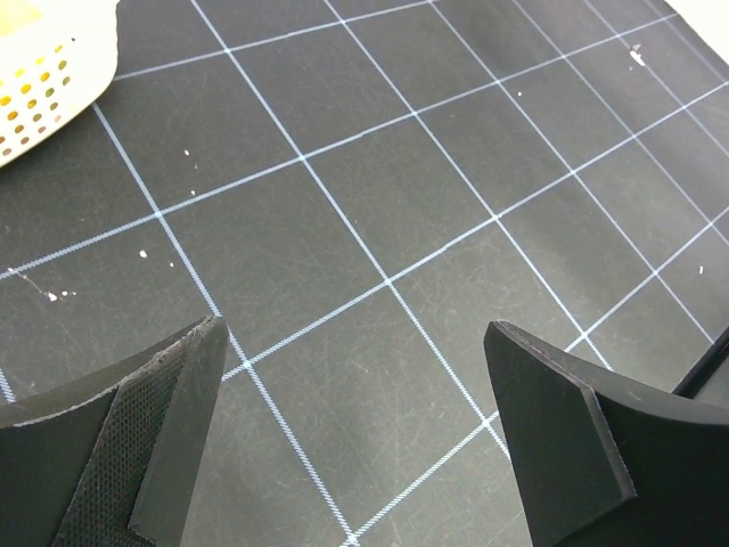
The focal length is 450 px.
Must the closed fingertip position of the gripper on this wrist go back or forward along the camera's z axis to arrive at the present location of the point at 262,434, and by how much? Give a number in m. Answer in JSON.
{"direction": "forward", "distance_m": 0.091}

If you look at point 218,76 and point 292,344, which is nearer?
point 292,344

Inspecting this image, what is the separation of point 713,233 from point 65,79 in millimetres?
521

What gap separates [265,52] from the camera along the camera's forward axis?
1.141ft

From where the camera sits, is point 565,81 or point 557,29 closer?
point 565,81

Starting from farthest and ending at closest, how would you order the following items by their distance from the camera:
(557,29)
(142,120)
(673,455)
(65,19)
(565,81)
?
(557,29)
(565,81)
(142,120)
(65,19)
(673,455)

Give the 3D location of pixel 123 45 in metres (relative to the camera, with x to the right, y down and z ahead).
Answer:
(-0.172, -0.164, 0.315)

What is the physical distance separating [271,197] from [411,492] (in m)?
0.201

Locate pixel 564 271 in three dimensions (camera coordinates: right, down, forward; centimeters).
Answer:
(15.3, -0.3, 34.4)

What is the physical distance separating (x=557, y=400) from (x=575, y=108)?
41.2cm

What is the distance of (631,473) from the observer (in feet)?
0.234

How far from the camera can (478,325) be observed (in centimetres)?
30.4

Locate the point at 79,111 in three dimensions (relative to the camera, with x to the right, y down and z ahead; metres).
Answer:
(-0.175, -0.101, 0.271)

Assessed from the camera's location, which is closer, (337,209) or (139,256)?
(139,256)

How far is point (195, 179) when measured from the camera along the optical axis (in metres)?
0.289

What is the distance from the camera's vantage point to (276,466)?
0.773ft

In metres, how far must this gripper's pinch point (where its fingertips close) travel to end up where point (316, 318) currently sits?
0.128

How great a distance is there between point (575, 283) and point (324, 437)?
0.224 metres

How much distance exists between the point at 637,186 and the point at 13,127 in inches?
18.46

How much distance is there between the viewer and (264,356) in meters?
0.257

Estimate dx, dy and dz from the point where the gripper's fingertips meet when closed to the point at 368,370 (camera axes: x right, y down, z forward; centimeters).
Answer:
(0.5, 3.9, 12.1)

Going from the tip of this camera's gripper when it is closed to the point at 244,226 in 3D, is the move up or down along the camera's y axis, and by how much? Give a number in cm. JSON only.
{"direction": "up", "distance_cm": 5.0}

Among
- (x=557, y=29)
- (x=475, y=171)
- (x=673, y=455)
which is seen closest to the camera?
(x=673, y=455)

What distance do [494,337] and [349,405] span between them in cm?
14.0

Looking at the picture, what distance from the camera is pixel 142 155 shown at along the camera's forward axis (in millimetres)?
285

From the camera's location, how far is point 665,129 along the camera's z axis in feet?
1.496

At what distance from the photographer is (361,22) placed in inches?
15.42
